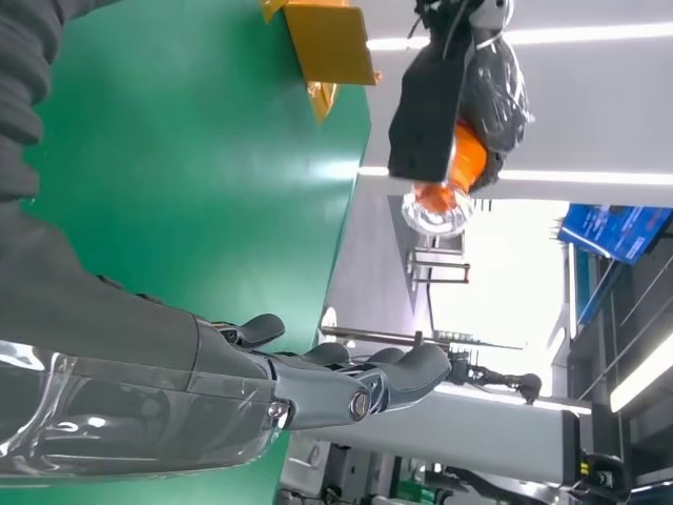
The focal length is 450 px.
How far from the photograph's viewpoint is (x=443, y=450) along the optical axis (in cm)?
130.6

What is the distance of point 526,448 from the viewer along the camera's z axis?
126.5 centimetres

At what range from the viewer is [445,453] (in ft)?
4.278

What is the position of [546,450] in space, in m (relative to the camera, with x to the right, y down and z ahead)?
(0.593, 0.560, 1.250)

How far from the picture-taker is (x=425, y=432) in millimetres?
1338

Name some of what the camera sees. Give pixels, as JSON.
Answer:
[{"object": "held bottle", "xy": [469, 158]}]

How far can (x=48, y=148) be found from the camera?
0.314 m

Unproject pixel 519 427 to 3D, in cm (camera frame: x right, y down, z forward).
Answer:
(53.5, 51.1, 129.5)

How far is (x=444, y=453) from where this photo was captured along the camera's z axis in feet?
4.282

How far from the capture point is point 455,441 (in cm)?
131.1

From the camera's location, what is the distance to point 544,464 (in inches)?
48.64
